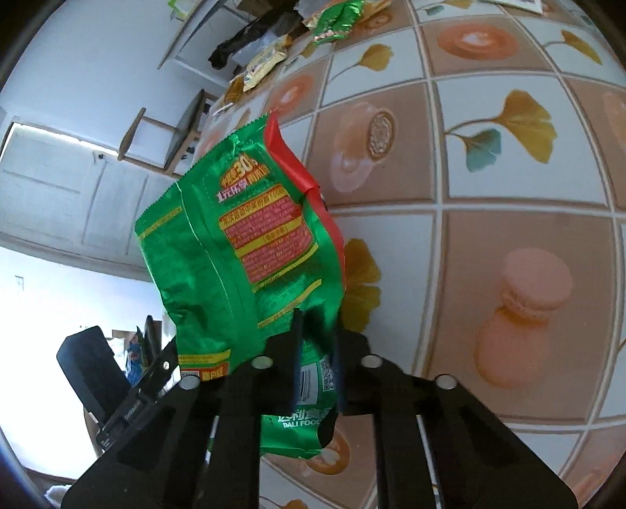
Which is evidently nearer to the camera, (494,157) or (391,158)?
(494,157)

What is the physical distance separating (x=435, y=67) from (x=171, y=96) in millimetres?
1852

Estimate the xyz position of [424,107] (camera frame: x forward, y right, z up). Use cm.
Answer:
(11.1, 6.1, 8.7)

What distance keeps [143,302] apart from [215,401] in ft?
6.104

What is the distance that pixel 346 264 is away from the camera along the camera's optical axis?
126 mm

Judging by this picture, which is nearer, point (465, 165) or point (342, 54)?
point (465, 165)

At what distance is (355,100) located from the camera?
0.479 ft

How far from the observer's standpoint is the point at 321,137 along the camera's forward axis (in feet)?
0.518

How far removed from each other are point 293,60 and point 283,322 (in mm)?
300

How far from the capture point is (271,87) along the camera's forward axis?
237 millimetres

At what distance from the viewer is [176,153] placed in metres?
0.905

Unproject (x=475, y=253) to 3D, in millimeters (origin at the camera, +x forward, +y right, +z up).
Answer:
(86, 65, 2)

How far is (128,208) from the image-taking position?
136.1 cm

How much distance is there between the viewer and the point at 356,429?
9.9 cm

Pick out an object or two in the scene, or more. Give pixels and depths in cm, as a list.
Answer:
- green snack wrapper [242, 250]: 12.1 cm

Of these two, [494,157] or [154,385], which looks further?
[154,385]

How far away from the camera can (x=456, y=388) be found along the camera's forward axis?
6.2 cm

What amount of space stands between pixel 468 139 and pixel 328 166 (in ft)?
0.287
